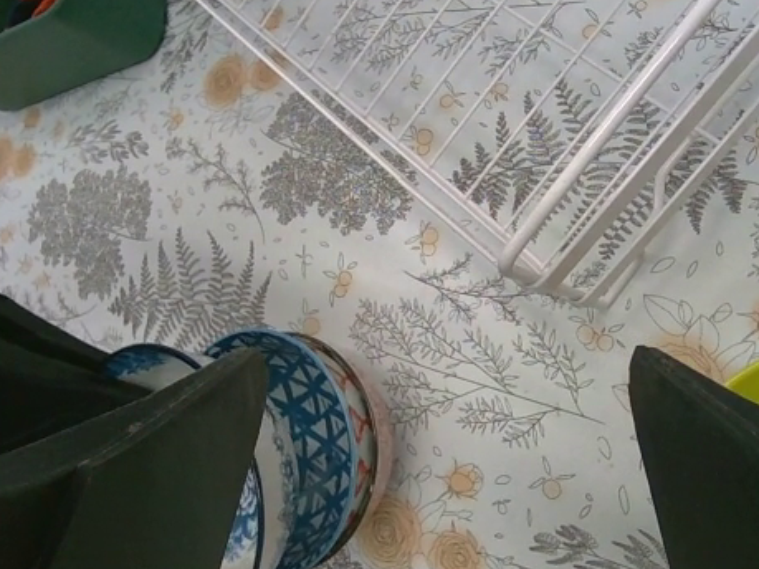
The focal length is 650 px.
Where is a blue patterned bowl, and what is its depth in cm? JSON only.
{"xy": [303, 392], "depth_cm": 28.1}
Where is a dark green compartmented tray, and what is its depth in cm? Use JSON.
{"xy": [105, 25], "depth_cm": 45.8}
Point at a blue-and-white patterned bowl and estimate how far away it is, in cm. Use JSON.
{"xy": [147, 364], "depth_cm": 27.1}
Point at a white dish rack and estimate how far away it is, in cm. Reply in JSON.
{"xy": [553, 50], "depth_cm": 35.1}
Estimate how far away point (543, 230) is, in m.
0.338
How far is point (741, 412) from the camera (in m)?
0.102
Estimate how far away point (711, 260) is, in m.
0.298
